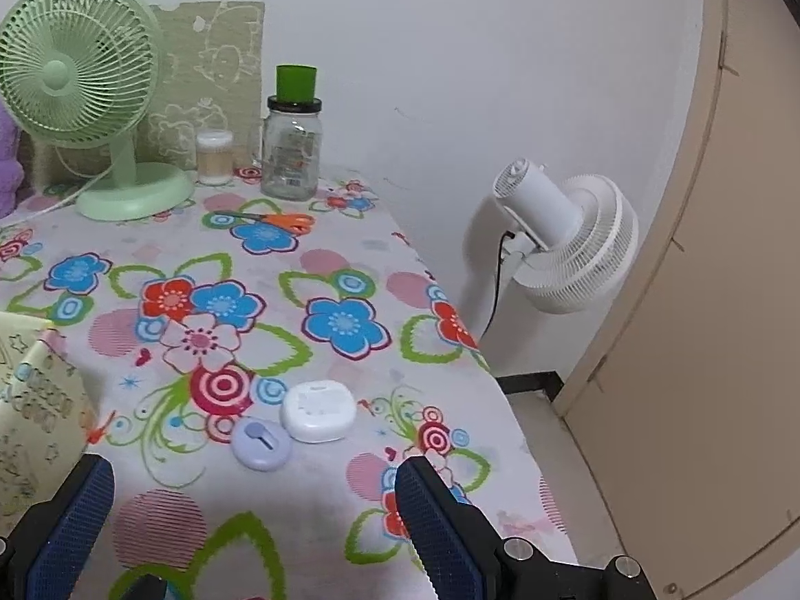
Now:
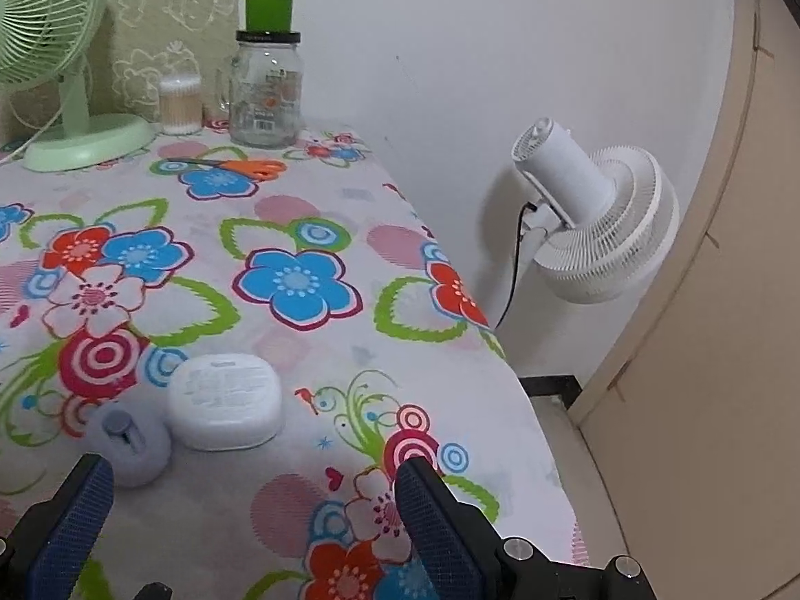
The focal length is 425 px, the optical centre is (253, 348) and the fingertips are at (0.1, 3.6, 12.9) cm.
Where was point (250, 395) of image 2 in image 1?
[339, 406]
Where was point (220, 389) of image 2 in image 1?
[321, 404]
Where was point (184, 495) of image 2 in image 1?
[303, 471]
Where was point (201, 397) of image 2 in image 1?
[310, 410]
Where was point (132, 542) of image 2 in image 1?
[276, 503]
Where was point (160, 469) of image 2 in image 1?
[286, 457]
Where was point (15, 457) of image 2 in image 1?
[178, 462]
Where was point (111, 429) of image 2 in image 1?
[251, 434]
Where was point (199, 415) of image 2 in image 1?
[311, 421]
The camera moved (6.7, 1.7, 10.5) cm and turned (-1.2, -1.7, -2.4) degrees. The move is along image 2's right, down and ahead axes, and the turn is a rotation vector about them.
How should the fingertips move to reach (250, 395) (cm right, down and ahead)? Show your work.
Same point in image 1: (339, 406)
Lens distortion: small
Without the rotation = (339, 406) rotated by (1.2, 1.7, 2.4) degrees = (350, 401)
Parallax in x = 350 - 250 = 100 px
Pixels from centre = 350 - 253 = 97 px
Depth = (focal length * move right - pixels from centre * move ahead) / parallax = (425 * 6.7 - 97 * 10.5) / 100 = (2847.5 - 1018.5) / 100 = 1829 / 100 = 18.3 cm
Right of the camera = (x - centre x) * depth / focal length = (250 - 253) * 18.3 / 425 = -0.1 cm
Down from the camera = (y - centre y) * depth / focal length = (395 - 348) * 18.3 / 425 = 2.0 cm
From the fingertips = (right, down, depth) - fingertips = (-0.1, 2.0, 18.3) - (0.1, 3.6, 12.9) = (-0.2, -1.6, 5.4) cm
Is that point where the fingertips would close? no
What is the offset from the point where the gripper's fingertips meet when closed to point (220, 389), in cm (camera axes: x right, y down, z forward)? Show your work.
Same point in image 1: (321, 404)
Lens distortion: small
Without the rotation = (321, 404) rotated by (1.2, 1.7, 2.4) degrees = (332, 398)
Parallax in x = 332 - 220 = 112 px
Pixels from centre = 332 - 253 = 79 px
Depth = (focal length * move right - pixels from centre * move ahead) / parallax = (425 * 6.7 - 79 * 10.5) / 112 = (2847.5 - 829.5) / 112 = 2018 / 112 = 18.0 cm
Right of the camera = (x - centre x) * depth / focal length = (220 - 253) * 18.0 / 425 = -1.4 cm
Down from the camera = (y - centre y) * depth / focal length = (389 - 348) * 18.0 / 425 = 1.7 cm
From the fingertips = (right, down, depth) - fingertips = (-1.4, 1.7, 18.0) - (0.1, 3.6, 12.9) = (-1.5, -1.9, 5.1) cm
Is that point where the fingertips would close? no
